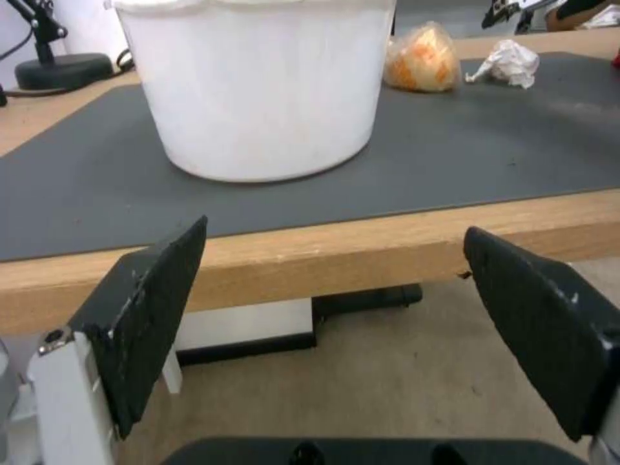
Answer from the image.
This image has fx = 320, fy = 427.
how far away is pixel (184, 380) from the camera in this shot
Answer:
107 centimeters
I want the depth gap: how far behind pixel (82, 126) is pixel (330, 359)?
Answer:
73 centimeters
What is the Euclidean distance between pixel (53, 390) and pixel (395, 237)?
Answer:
16 centimeters
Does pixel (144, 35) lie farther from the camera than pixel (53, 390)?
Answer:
yep
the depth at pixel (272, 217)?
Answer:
20 centimeters
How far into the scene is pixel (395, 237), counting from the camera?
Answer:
18 centimeters
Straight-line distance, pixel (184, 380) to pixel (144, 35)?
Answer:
104 centimeters
